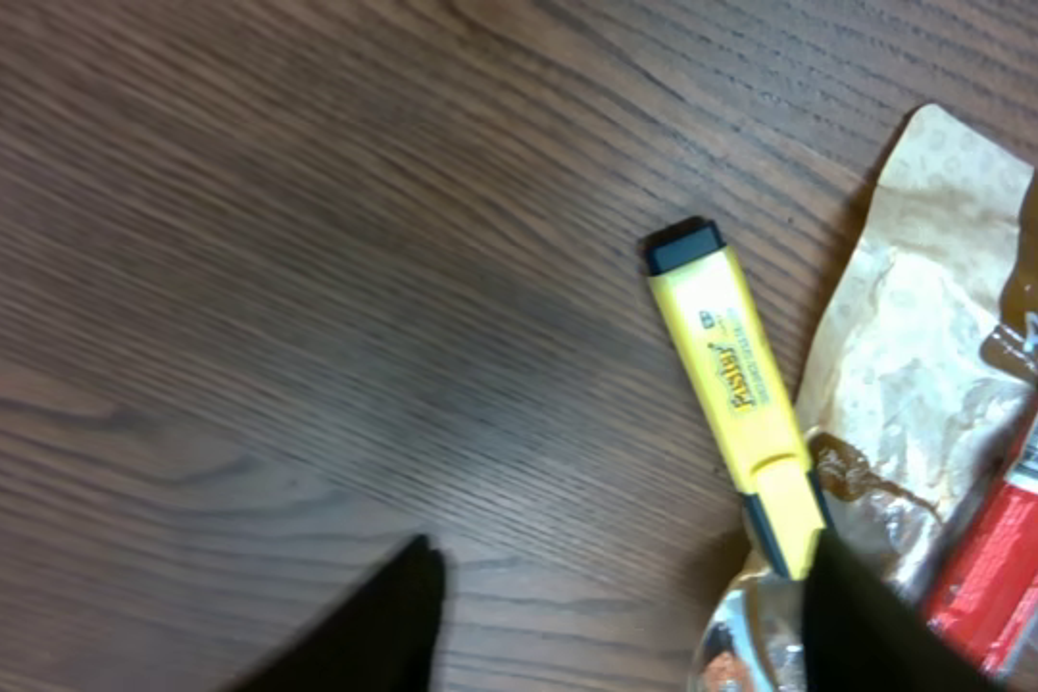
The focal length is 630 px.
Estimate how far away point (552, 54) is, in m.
0.168
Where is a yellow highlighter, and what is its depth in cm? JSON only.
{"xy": [704, 298], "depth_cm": 17.9}
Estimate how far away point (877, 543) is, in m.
0.195
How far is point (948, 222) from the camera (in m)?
0.177
